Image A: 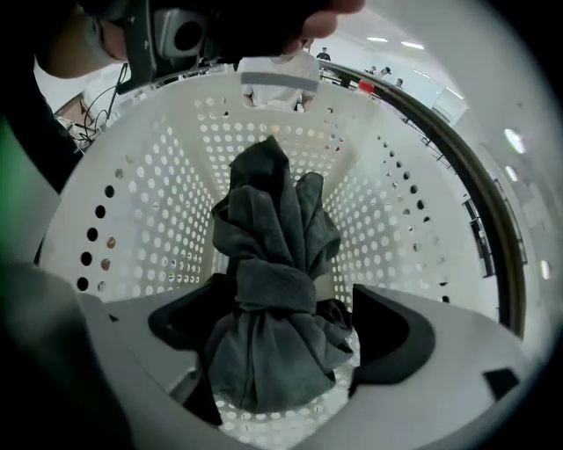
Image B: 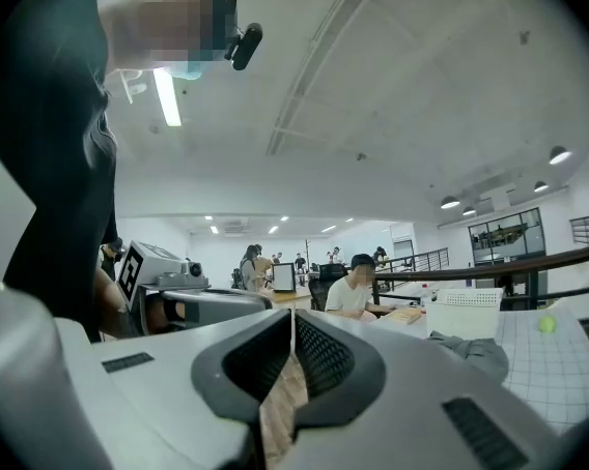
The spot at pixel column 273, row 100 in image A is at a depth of 564 mm.
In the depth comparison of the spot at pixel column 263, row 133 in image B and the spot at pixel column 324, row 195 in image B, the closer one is the spot at pixel column 263, row 133 in image B.
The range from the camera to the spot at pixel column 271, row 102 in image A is 558 mm.
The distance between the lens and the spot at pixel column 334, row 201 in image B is 3311 mm.
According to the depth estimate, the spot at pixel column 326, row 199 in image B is 3250 mm from the camera.
